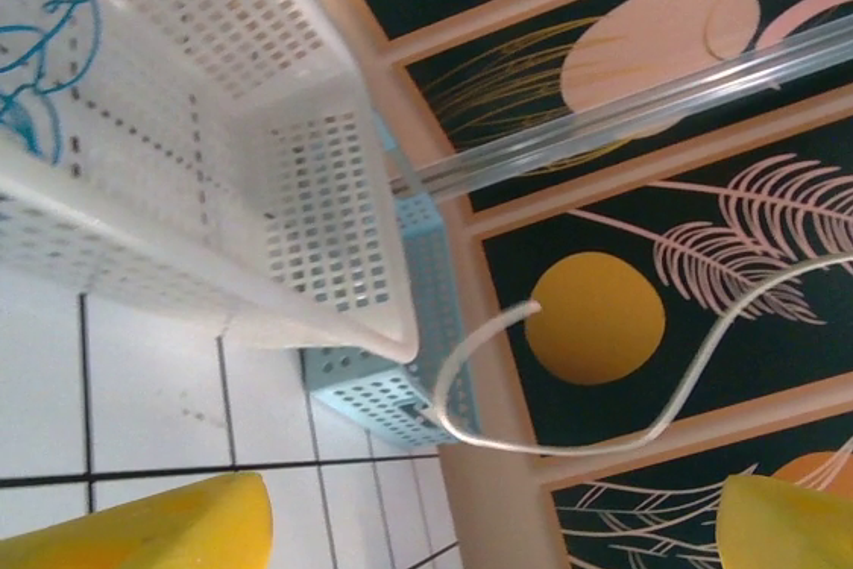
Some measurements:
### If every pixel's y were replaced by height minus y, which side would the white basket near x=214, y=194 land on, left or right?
left

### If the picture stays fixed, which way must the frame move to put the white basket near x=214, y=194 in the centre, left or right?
left

